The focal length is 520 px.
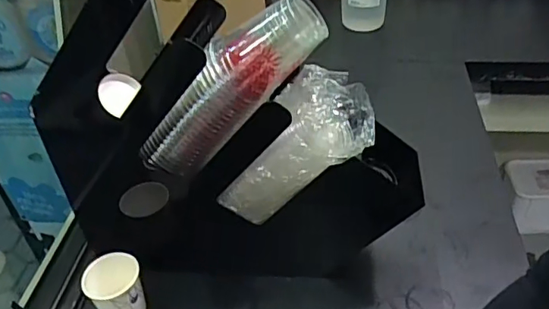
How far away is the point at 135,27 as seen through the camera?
992 mm

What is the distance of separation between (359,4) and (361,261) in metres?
0.71

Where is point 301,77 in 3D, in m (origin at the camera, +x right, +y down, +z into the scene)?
(0.030, -0.086, 0.591)

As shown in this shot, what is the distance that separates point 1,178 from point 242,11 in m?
1.10

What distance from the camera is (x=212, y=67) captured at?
552mm

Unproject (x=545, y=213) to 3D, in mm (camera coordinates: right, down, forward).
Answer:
(933, 203, 1762)

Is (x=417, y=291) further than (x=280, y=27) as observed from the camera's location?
Yes

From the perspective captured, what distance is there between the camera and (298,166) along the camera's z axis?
1.897ft

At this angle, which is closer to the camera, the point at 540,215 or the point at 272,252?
the point at 272,252

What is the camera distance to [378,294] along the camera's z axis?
0.69 m

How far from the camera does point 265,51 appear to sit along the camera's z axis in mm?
526

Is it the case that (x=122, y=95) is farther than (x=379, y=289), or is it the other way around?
(x=379, y=289)

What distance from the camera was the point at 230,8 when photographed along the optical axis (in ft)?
3.09

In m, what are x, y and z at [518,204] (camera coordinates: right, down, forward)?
(0.878, 0.180, 1.849)

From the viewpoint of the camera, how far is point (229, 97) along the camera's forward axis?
570mm

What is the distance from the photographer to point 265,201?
632 millimetres

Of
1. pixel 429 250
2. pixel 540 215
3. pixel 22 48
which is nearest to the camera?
pixel 429 250

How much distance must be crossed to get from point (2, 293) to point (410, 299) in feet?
6.06

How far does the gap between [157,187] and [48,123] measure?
199 millimetres

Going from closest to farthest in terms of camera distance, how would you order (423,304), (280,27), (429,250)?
(280,27), (423,304), (429,250)

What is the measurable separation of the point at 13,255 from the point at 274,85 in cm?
191.5

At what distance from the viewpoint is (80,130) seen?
654 millimetres

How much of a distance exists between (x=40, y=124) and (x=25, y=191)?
1.19m
